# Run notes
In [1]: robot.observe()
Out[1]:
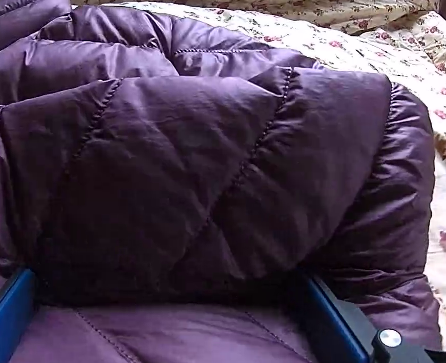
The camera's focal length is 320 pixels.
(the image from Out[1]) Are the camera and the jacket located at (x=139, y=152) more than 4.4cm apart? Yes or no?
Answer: yes
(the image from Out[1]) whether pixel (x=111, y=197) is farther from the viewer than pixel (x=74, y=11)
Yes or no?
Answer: no
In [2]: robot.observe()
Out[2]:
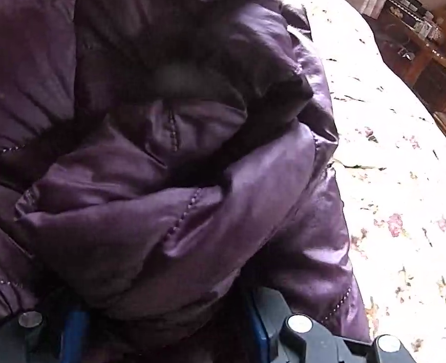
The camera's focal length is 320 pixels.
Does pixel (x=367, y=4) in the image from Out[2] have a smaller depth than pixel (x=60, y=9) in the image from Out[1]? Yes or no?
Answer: no
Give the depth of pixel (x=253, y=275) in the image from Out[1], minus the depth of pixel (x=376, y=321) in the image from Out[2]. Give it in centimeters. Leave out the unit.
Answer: -6.0
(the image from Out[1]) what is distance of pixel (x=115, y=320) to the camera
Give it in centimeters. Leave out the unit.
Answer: 8.5
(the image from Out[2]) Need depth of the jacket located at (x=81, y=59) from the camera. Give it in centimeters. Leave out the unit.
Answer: 8.8
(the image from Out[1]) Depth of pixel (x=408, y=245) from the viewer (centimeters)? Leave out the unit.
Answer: 9.6
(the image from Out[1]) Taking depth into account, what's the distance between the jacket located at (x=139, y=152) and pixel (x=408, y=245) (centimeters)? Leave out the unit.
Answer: 9.6
